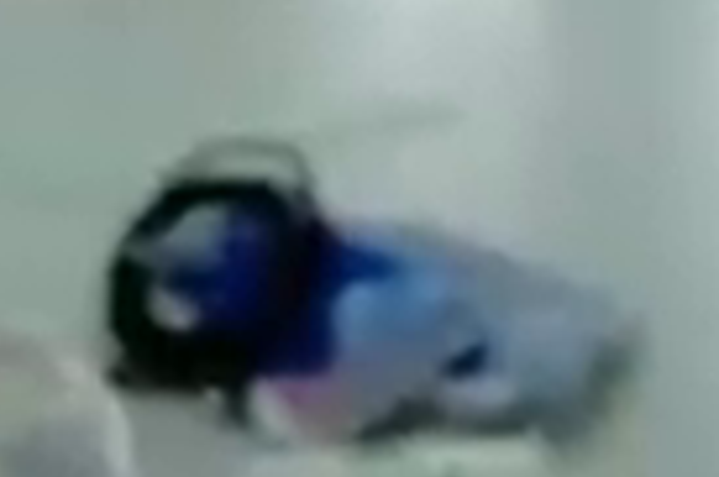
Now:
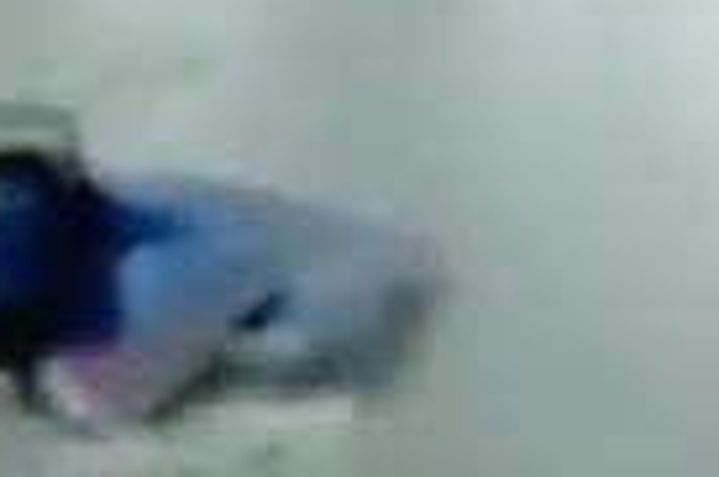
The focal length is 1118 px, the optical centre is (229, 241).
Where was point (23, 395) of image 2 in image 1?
[231, 411]
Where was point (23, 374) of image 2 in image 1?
[234, 392]
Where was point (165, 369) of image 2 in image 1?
[372, 400]
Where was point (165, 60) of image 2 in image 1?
[403, 112]
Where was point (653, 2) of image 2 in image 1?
out of view
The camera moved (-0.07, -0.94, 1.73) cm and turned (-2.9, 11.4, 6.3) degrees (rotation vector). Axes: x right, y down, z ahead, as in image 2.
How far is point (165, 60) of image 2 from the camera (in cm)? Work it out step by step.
In image 1: (403, 112)
Lens distortion: small
With the camera's turn undone = (403, 112) rotated by (2.9, -11.4, -6.3) degrees = (162, 50)
Parallax in y = 50 - 60 = -10 px
Pixels from centre = 50 - 241 = -191 px
Depth = (focal length · move down - pixels from centre · move ahead) / parallax = (1118 · (-0.94) - (-191) · 1.73) / (-10) = (-1050.92 - (-330.43)) / (-10) = -720.49 / (-10) = 72.0 cm
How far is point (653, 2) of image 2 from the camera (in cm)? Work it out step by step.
In image 1: out of view, so can't triangulate
Depth by eye ≈ 80.5 cm
